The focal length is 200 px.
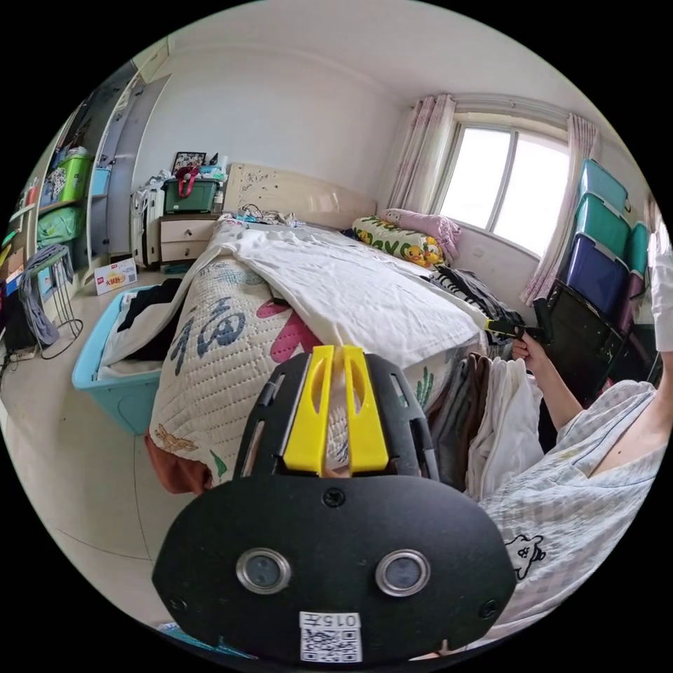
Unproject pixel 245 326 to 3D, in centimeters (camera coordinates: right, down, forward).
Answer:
(-13.6, -2.5, 26.6)

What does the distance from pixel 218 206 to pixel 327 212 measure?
187.2 centimetres

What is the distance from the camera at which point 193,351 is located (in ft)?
0.761

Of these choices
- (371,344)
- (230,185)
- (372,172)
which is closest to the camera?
(371,344)

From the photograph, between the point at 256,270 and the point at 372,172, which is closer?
the point at 256,270

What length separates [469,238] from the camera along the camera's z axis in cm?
216.7

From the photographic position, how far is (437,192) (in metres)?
2.488

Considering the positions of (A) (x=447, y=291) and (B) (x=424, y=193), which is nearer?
(A) (x=447, y=291)

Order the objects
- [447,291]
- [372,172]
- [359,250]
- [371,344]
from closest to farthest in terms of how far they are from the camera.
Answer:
1. [371,344]
2. [447,291]
3. [359,250]
4. [372,172]

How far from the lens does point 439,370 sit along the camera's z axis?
19.59 inches

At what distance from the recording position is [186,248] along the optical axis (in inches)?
70.74

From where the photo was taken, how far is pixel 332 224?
3255 mm

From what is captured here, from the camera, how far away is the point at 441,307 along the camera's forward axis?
0.588 m

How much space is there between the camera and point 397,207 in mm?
2897

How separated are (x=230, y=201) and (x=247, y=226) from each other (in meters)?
1.415

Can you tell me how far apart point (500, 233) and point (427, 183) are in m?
1.390

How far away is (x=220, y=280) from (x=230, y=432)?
13.30 inches

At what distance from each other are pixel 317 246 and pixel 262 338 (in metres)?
0.915

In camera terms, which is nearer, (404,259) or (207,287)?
(207,287)

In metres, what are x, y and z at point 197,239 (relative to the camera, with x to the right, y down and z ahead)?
(-1.702, -1.253, 1.802)

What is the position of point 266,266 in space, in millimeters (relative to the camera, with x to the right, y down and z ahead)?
(-200, -214, 496)

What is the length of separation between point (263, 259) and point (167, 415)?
48.7cm

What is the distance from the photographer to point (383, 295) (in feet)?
1.670
